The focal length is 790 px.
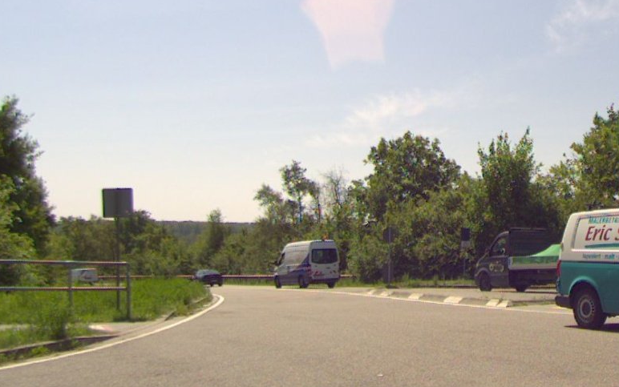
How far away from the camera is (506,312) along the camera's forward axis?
14.5m

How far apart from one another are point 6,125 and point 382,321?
3576 centimetres

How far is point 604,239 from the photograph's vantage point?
12.1 m

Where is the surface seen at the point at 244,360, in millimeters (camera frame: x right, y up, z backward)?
(-685, -1780, -8974)

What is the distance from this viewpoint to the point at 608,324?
1181 centimetres

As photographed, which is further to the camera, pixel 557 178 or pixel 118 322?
pixel 557 178

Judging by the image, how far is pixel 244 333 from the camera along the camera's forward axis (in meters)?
11.6

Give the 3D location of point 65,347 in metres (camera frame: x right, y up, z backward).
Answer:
(-3.03, -1.90, -10.73)

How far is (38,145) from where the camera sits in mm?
44931

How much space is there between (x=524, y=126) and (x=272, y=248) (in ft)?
96.4

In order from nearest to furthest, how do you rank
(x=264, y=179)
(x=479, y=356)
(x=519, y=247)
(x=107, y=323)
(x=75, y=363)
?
(x=479, y=356)
(x=75, y=363)
(x=107, y=323)
(x=519, y=247)
(x=264, y=179)

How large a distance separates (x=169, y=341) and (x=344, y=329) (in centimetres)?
250

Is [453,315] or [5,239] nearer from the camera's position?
[453,315]

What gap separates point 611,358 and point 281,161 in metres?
63.8

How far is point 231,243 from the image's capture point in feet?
270

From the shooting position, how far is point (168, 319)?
14550 millimetres

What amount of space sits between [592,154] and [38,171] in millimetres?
29979

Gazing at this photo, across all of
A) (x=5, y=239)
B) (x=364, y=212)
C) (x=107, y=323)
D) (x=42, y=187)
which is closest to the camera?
(x=107, y=323)

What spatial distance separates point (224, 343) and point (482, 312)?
5962mm

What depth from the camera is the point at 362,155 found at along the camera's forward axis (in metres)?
56.7

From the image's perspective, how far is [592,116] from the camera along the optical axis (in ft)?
150

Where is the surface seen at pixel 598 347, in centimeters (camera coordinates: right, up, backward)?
(351, -180, -912)

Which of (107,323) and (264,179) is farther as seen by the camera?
(264,179)
